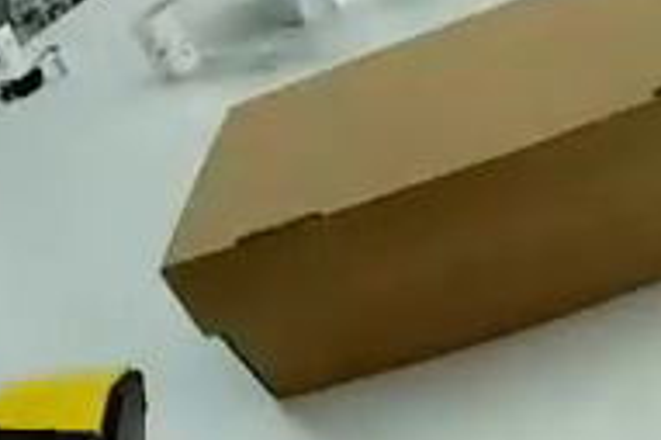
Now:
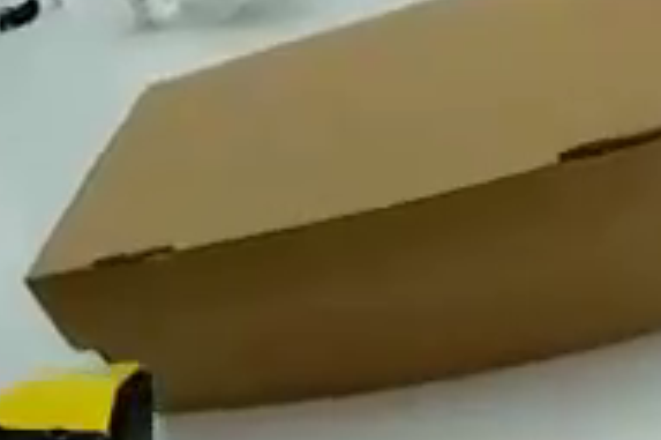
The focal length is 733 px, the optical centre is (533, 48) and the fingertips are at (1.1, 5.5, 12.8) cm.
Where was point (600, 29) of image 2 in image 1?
[651, 9]
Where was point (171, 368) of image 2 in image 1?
[294, 340]
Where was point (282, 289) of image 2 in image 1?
[414, 241]
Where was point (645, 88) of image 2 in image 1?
out of view
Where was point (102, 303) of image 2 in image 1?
[238, 281]
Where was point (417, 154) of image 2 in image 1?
[505, 120]
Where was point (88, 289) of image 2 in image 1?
[226, 268]
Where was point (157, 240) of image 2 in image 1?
[301, 211]
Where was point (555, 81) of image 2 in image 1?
[619, 52]
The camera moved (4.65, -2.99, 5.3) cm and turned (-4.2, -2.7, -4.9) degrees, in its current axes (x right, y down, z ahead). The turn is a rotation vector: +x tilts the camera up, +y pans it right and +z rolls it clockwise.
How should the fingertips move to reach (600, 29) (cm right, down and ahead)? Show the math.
Match in image 1: (651, 9)
Lens distortion: small
Corrected for the turn = (651, 9) rotated by (4.2, 2.7, 4.9) degrees = (693, -34)
Disparity in x = 693 − 600 = 93 px
Pixels from centre = 693 − 533 = 160 px
Depth = (focal length × move right − pixels from centre × move ahead) / disparity = (733 × 4.65 − 160 × 5.3) / 93 = (3408.45 − 848) / 93 = 2560.45 / 93 = 27.5 cm
Right of the camera = (x − centre x) × depth / focal length = (600 − 533) × 27.5 / 733 = 2.5 cm
Down from the camera = (y − centre y) × depth / focal length = (29 − 48) × 27.5 / 733 = -0.7 cm
From the fingertips = (right, down, depth) − fingertips = (2.5, -0.7, 27.5) − (1.1, 5.5, 12.8) = (1.4, -6.2, 14.7) cm
Would closing now pinch that exact spot? no
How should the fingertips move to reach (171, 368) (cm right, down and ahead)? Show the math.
Match in image 1: (294, 340)
Lens distortion: too large to triangulate
Depth ≈ 25.3 cm
Right of the camera ≈ -14.8 cm
Down from the camera ≈ 13.1 cm
From the fingertips = (right, down, depth) − fingertips = (-14.8, 13.1, 25.3) − (1.1, 5.5, 12.8) = (-15.9, 7.6, 12.5) cm
Would closing now pinch that exact spot? no
